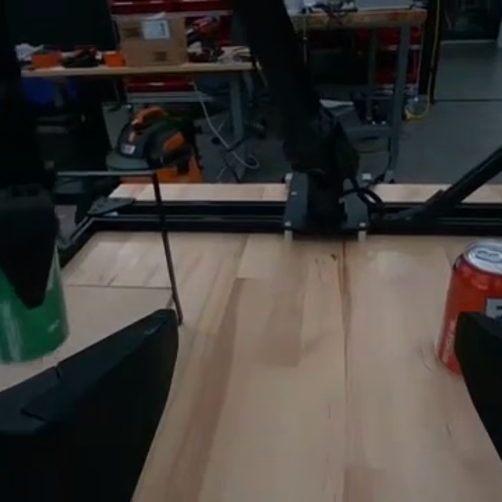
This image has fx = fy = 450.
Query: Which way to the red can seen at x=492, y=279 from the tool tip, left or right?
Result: right
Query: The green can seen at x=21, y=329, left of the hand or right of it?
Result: That's left.
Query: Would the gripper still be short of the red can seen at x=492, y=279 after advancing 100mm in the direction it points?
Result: Yes
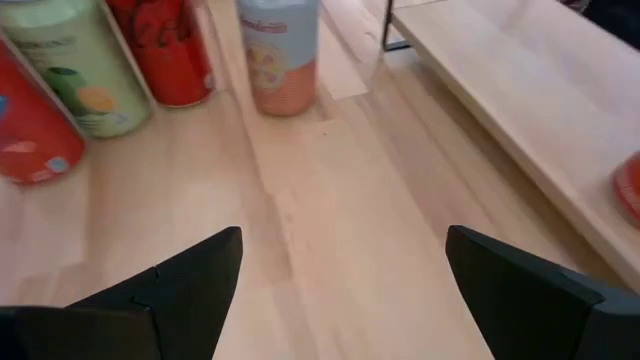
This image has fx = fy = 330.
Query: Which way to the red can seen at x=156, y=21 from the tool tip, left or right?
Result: left
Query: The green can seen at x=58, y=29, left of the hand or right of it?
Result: That's left.
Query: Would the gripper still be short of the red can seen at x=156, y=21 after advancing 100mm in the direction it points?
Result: Yes
